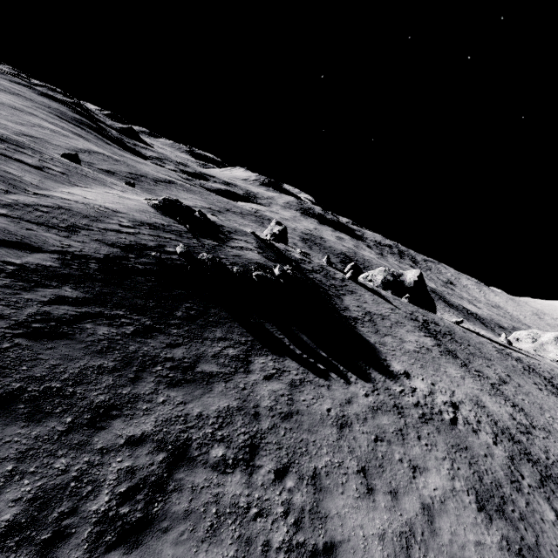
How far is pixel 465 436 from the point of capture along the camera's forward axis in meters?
14.4

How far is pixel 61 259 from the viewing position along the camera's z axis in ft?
38.9

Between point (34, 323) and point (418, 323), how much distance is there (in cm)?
3464

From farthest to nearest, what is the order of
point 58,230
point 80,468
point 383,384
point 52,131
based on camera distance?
point 52,131, point 383,384, point 58,230, point 80,468

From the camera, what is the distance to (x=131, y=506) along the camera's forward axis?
5707 mm

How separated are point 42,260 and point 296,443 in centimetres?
1202

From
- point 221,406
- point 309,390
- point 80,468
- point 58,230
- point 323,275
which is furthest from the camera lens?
point 323,275

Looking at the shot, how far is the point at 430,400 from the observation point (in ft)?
54.2

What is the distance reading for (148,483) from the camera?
625 centimetres

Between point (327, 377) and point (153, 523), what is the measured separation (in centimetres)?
977

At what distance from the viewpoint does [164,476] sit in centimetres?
654

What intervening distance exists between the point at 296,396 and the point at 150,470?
20.8 feet

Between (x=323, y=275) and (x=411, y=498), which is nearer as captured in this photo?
(x=411, y=498)

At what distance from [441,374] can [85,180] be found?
32046 millimetres

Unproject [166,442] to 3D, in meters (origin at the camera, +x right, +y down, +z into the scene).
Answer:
(-2.93, 4.27, 7.29)

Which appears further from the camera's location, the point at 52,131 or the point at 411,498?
the point at 52,131

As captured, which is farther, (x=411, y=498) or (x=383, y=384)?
(x=383, y=384)

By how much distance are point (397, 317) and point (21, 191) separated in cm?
3263

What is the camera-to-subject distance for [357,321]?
78.5 ft

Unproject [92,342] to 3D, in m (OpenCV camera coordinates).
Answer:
(-5.90, 2.00, 8.84)

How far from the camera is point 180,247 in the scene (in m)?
17.0

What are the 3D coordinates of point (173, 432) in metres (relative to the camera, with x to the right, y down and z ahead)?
(-2.89, 4.19, 7.61)

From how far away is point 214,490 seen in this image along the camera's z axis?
22.3 ft
